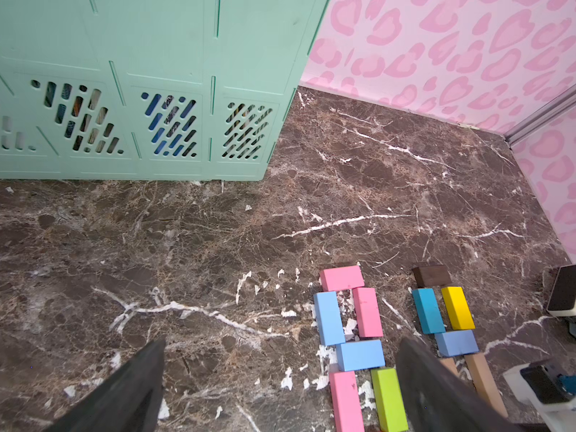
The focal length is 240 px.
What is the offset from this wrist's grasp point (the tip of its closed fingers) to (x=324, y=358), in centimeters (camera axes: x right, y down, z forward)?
(4.8, 11.8, 21.3)

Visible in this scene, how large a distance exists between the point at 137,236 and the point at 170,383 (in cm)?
16.0

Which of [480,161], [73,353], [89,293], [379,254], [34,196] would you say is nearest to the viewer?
[73,353]

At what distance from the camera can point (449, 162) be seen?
0.568 meters

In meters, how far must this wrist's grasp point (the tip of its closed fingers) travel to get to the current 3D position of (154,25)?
0.221

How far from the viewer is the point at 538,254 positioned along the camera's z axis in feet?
1.740

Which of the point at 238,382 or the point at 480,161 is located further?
the point at 480,161

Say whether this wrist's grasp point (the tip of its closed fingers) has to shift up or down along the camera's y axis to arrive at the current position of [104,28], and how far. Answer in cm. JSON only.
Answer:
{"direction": "up", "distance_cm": 17.7}

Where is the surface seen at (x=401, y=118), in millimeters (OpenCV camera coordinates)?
(271, -218, 583)

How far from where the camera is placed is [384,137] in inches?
20.93

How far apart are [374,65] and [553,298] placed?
55.7cm

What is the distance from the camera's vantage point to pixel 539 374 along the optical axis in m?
0.270

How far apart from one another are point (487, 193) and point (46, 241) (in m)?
0.791

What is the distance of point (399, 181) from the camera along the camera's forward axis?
1.598ft

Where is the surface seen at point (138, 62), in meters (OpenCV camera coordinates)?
(-0.124, -0.119, 0.196)

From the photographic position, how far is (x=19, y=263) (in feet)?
0.815

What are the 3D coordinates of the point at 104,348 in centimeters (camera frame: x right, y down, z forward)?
(-18.8, 12.7, 24.3)

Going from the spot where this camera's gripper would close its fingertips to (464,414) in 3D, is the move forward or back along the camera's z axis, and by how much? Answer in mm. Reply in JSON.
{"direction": "back", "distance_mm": 31}

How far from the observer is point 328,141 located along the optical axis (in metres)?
0.472

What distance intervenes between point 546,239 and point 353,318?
0.548m

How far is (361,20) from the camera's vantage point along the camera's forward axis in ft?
1.481

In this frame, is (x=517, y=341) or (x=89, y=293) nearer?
(x=89, y=293)

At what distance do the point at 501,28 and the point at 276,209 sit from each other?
572mm

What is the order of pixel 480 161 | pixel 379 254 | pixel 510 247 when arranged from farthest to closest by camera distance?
pixel 480 161
pixel 510 247
pixel 379 254

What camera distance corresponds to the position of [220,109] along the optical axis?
252 millimetres

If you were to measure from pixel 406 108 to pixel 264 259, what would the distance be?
1.724 feet

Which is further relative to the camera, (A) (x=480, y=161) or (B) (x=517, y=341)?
(A) (x=480, y=161)
